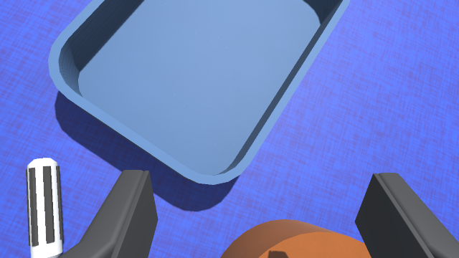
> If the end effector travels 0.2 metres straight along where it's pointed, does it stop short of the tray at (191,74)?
No.
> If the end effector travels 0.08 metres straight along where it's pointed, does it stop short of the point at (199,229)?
No.
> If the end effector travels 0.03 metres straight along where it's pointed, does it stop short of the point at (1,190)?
Yes.
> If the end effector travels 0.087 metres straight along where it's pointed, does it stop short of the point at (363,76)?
Yes.
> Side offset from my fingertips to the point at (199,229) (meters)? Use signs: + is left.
+0.029
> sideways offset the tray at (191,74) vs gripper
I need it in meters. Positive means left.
+0.035
